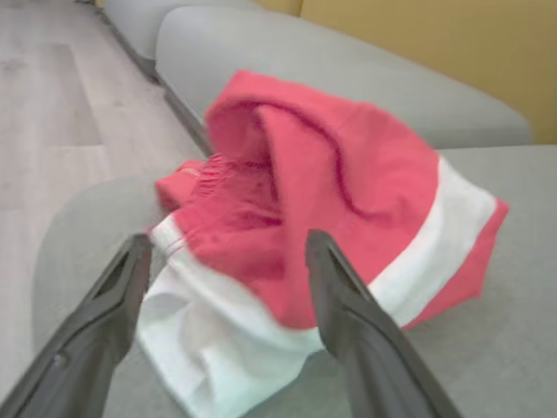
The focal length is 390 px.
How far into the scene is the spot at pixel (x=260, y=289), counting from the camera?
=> 19.5cm
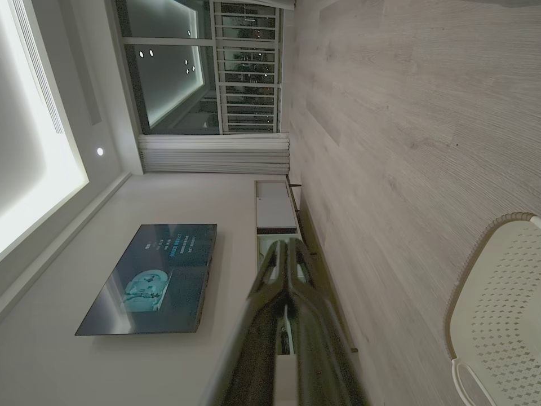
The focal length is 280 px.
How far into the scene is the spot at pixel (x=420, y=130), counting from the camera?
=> 83.5cm
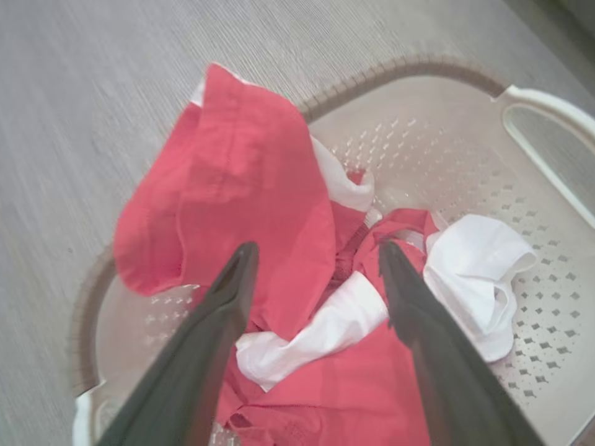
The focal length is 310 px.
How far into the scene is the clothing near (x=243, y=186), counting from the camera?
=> 17.9cm
